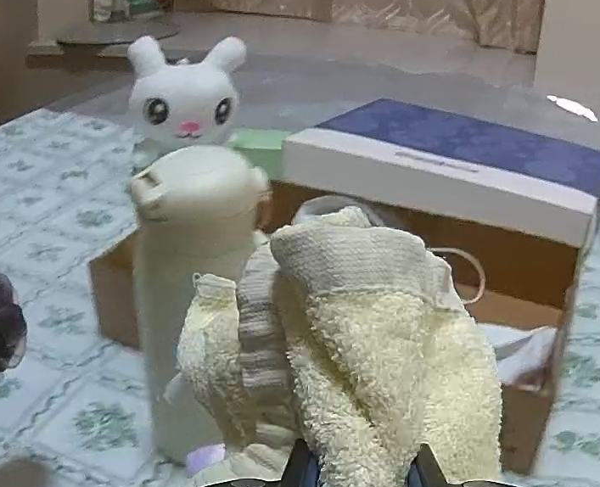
Give me the depth of pixel x=300, y=23. (in cm) Return JSON. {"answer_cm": 212.7}
Depth reading at pixel x=57, y=237 in cm? Return JSON. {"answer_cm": 62.0}
Estimate the camera's range to pixel x=410, y=469. (in cm) Return JSON. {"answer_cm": 12.5}
Would you say pixel x=339, y=268 or pixel x=145, y=101 is farther from the camera? Return JSON. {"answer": "pixel x=145, y=101"}
Work out how far pixel x=99, y=437 is from the camera's viewpoint. (in cm) Return JSON. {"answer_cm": 38.2}
